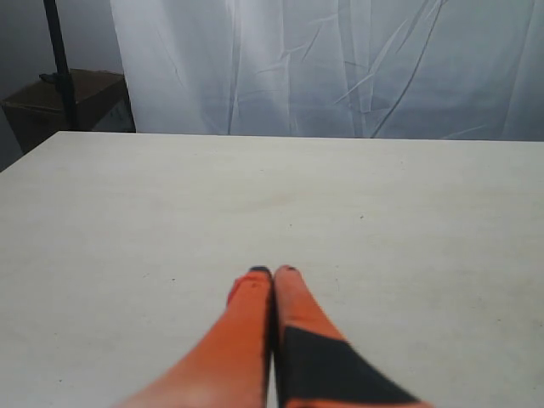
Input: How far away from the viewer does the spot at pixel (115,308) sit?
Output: The estimated depth of the spot at pixel (115,308) from the camera is 14.7 in.
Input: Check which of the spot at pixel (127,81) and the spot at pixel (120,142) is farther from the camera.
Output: Comparing how far the spot at pixel (127,81) and the spot at pixel (120,142) are from the camera, the farther is the spot at pixel (127,81).
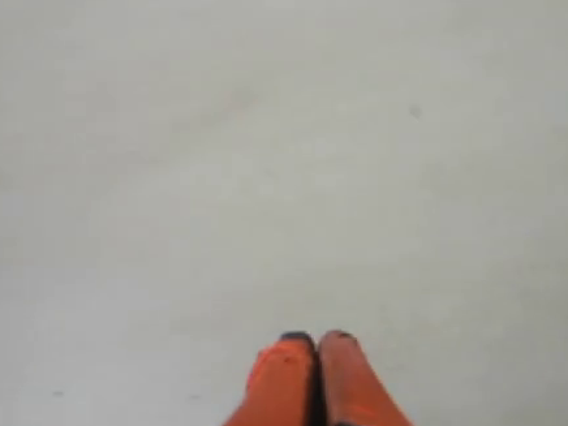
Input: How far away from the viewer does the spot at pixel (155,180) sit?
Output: The estimated depth of the spot at pixel (155,180) from the camera is 14.5 in.
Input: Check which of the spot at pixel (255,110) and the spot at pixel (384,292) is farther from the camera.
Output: Comparing how far the spot at pixel (255,110) and the spot at pixel (384,292) are from the camera, the farther is the spot at pixel (255,110).
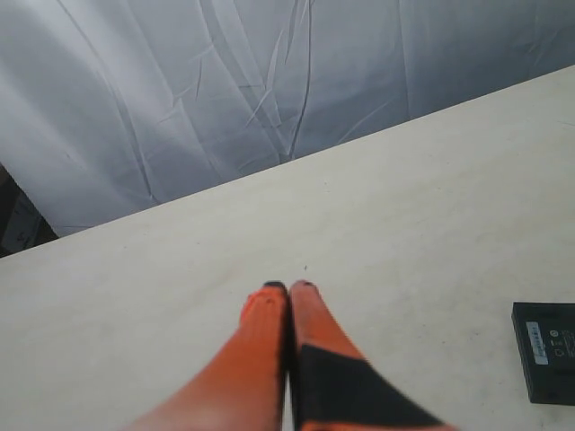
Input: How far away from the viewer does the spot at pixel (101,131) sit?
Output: The estimated depth of the spot at pixel (101,131) from the camera is 29.9 in.
